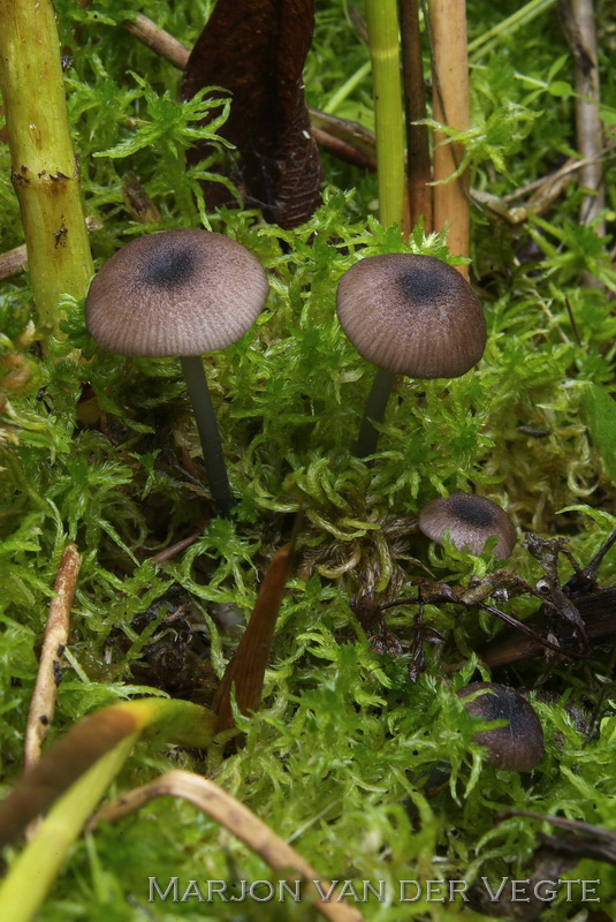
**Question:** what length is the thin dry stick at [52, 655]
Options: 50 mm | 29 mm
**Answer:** 29 mm

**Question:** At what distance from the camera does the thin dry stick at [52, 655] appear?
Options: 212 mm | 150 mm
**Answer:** 150 mm

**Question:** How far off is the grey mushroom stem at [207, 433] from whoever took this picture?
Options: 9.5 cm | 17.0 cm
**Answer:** 17.0 cm

